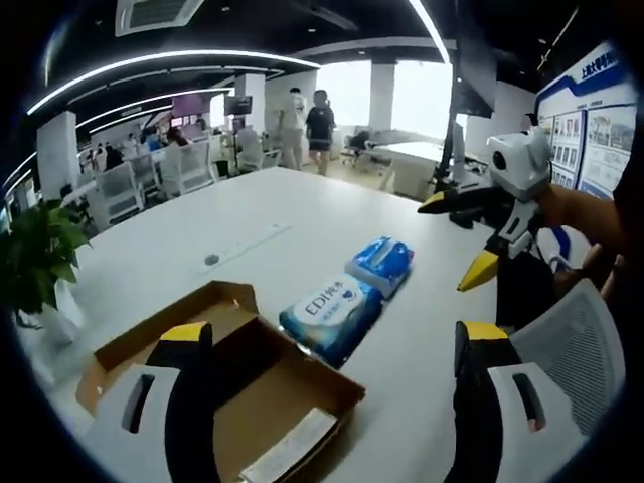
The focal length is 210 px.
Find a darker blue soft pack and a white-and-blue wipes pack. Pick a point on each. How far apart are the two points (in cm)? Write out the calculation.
Darker blue soft pack: pixel (382, 264), depth ≈ 38.1 cm
White-and-blue wipes pack: pixel (332, 314), depth ≈ 27.1 cm
Gap in the image plane ≈ 10.6 cm
Depth gap = 38.1 − 27.1 = 11.0 cm
Straight-line distance = √(gap in the image plane² + depth gap²) = √(10.6² + 11.0²) = 15.3 cm
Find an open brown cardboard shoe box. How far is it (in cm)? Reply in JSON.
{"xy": [242, 392], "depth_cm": 20.8}
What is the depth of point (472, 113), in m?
1.250
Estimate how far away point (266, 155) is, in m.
2.833
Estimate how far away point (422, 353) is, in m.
0.275
